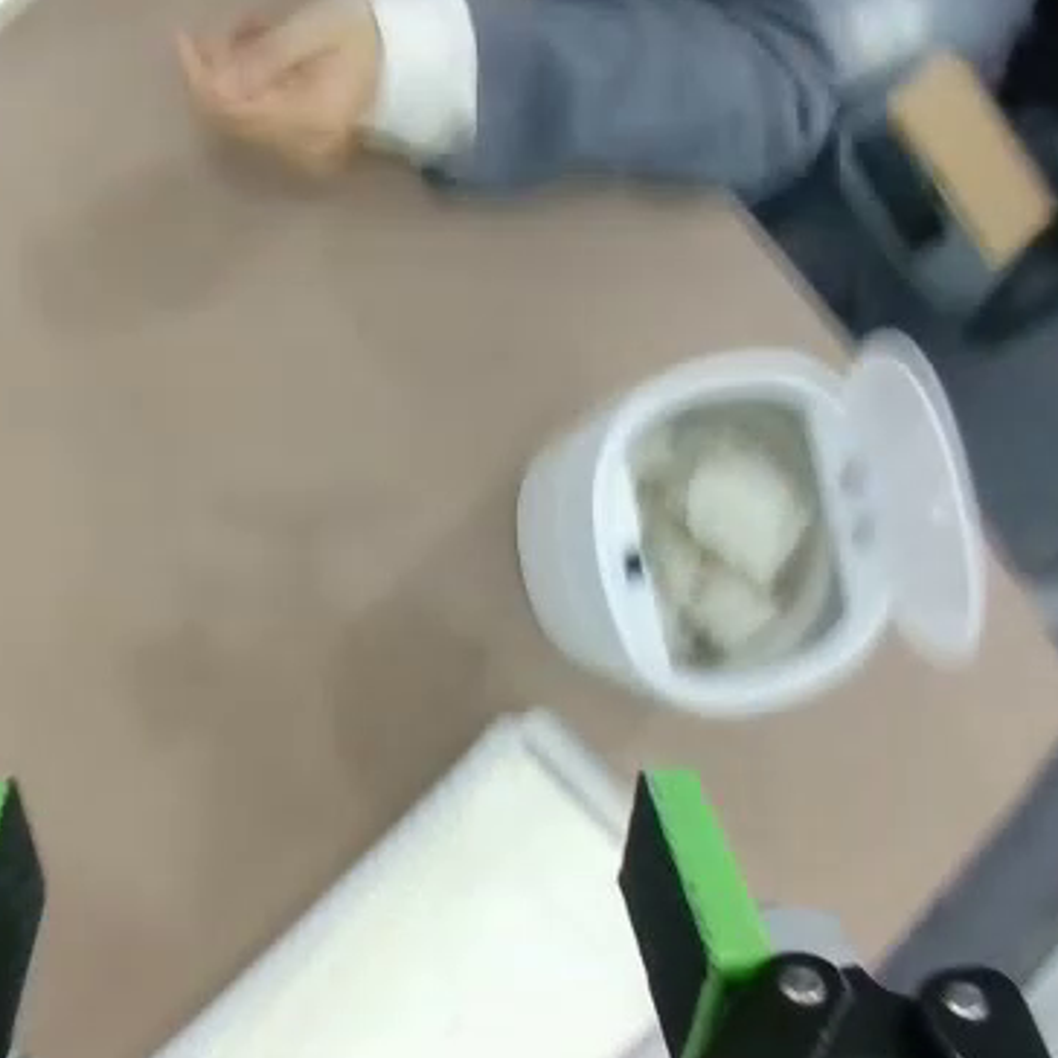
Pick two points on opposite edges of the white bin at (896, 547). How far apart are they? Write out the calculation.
Physical size ~ 14.3 cm
Edge pixels: (704, 358), (790, 702)
Size in pixels = sqrt((790 - 704)**2 + (702 - 358)**2) = 355 px
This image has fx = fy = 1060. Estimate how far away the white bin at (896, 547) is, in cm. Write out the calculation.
Depth = focal length * physical size / size in pixels = 1060 * 14.3 / 355 = 42.7 cm
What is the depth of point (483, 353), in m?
0.530
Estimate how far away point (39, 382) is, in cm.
49.9
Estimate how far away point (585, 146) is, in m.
0.493
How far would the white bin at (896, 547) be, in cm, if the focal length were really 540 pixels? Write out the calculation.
Depth = focal length * physical size / size in pixels = 540 * 14.3 / 355 = 21.8 cm
